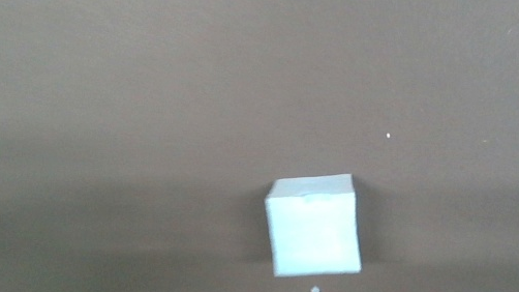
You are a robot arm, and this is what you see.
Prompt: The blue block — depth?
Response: The camera is 11.4 in from the blue block.

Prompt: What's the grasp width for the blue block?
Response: Around 2.5 in across.

